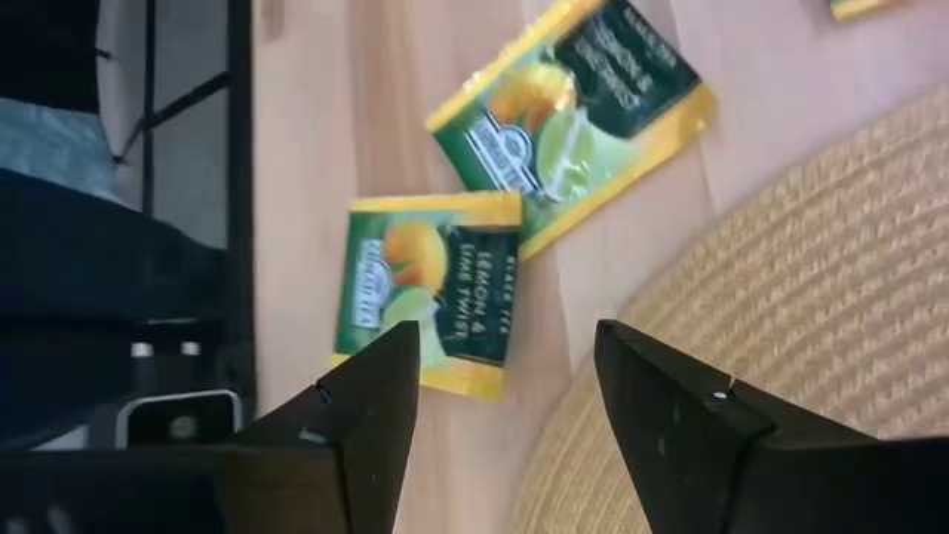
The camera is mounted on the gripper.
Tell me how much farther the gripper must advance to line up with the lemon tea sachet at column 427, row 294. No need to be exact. around 6 cm
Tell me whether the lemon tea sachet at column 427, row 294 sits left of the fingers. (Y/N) Y
